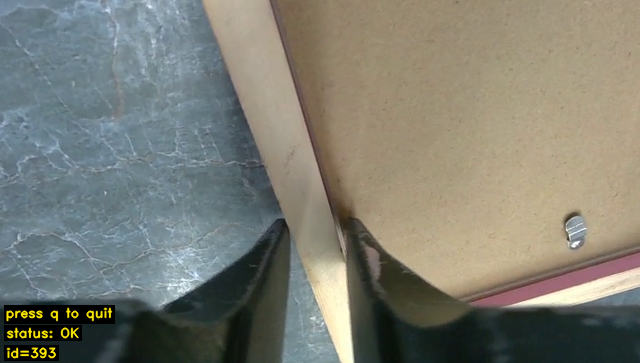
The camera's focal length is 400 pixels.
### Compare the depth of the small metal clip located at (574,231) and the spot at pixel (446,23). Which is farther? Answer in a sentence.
Out of the small metal clip located at (574,231) and the spot at pixel (446,23), the one further from the camera is the small metal clip located at (574,231).

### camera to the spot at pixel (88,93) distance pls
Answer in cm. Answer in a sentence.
The distance from the camera to the spot at pixel (88,93) is 11.9 cm.

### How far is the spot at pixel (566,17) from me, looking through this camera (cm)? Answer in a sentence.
By my estimate, the spot at pixel (566,17) is 12.1 cm from the camera.

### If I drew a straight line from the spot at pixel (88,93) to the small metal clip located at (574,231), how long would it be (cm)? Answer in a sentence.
The direct distance between the spot at pixel (88,93) and the small metal clip located at (574,231) works out to 19.2 cm.

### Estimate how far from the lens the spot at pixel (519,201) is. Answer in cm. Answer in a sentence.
The depth of the spot at pixel (519,201) is 15.7 cm.

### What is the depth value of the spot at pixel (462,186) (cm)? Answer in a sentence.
The spot at pixel (462,186) has a depth from the camera of 14.8 cm.

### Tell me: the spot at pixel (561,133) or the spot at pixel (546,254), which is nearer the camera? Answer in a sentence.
Between the spot at pixel (561,133) and the spot at pixel (546,254), the one more in the foreground is the spot at pixel (561,133).

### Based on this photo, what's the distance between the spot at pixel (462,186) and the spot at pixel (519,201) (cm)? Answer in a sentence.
The vector from the spot at pixel (462,186) to the spot at pixel (519,201) has a length of 2.7 cm.

